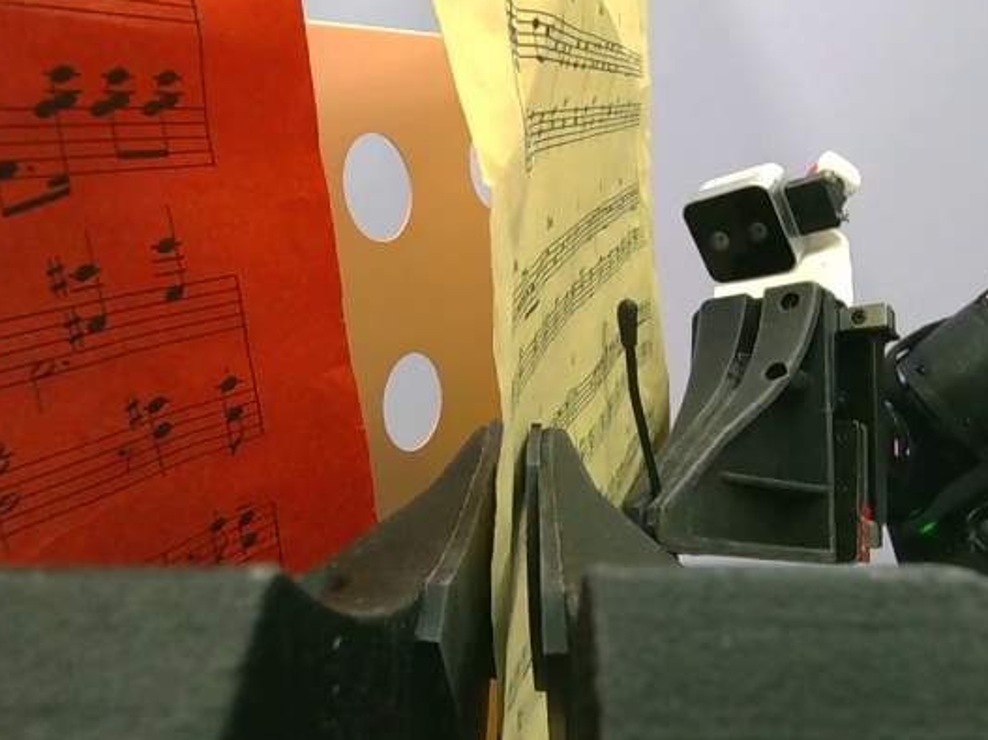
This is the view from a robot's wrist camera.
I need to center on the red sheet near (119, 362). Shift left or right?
left

